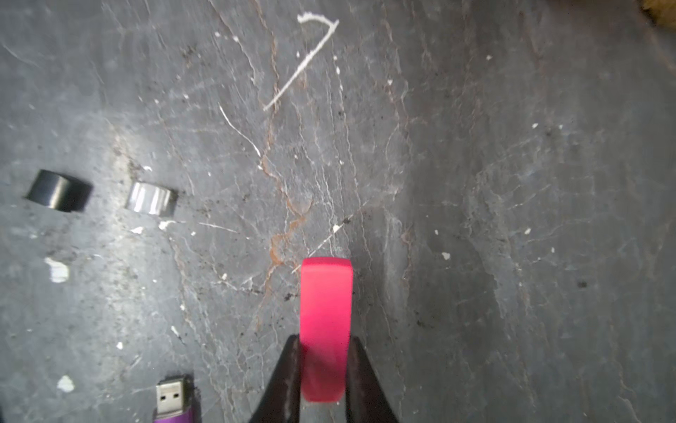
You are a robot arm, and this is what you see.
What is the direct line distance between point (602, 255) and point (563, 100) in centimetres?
11.6
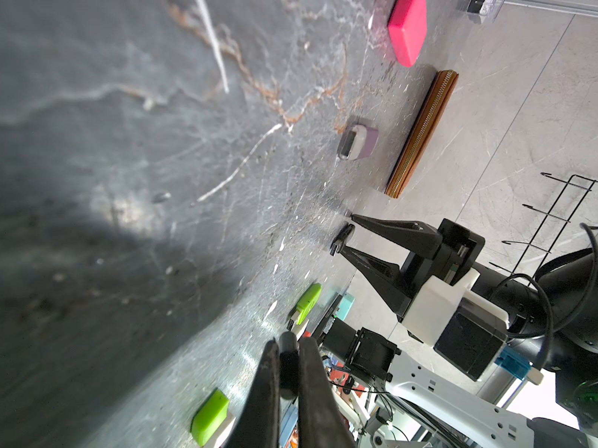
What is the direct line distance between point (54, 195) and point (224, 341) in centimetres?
9.3
